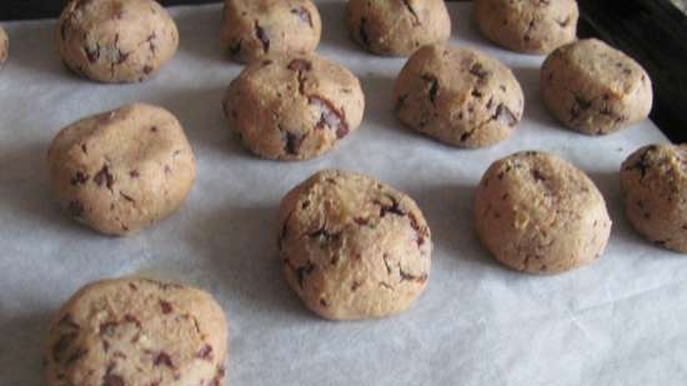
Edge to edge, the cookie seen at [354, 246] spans 4.1 cm.
